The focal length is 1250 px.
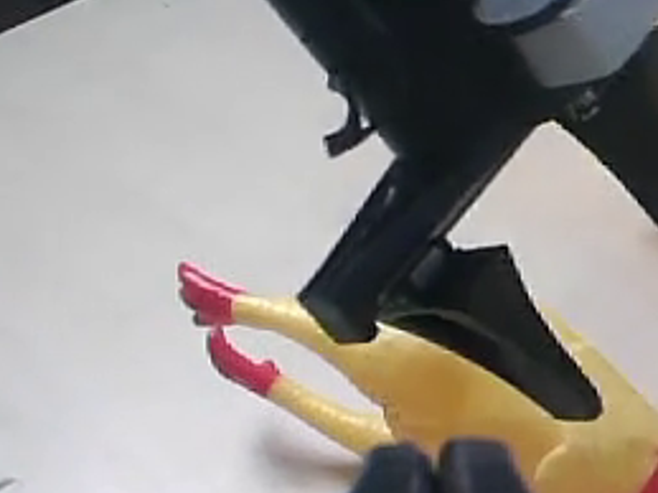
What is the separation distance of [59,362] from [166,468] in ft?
0.366

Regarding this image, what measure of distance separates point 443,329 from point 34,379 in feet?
1.149

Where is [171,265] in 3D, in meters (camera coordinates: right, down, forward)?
(-0.086, 0.010, 0.698)

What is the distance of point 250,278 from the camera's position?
0.672 metres

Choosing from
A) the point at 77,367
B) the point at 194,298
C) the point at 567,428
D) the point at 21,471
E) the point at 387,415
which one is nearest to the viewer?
the point at 567,428

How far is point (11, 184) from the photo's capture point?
814 mm

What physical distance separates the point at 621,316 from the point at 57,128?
44.6cm

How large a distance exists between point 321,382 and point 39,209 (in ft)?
0.897

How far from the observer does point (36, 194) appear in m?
0.797

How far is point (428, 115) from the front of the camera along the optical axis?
0.314 metres

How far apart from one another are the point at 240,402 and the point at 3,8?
61.68 inches

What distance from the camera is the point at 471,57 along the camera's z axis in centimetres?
30.4

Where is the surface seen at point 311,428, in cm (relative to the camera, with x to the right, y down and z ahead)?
(-0.8, 8.1, 56.8)

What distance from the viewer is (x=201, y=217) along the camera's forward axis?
2.399 feet

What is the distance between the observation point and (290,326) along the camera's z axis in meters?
0.492

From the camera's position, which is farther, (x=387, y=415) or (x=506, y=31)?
(x=387, y=415)

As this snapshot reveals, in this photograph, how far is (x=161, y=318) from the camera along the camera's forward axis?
0.661 meters

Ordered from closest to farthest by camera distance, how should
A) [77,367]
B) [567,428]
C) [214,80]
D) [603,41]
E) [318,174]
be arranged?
[603,41], [567,428], [77,367], [318,174], [214,80]

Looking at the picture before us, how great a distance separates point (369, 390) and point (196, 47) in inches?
19.83

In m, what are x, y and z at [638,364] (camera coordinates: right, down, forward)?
(0.138, 0.053, 0.549)

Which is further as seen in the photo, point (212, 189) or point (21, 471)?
point (212, 189)

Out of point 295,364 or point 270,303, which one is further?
point 295,364

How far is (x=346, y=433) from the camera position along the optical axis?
0.520m
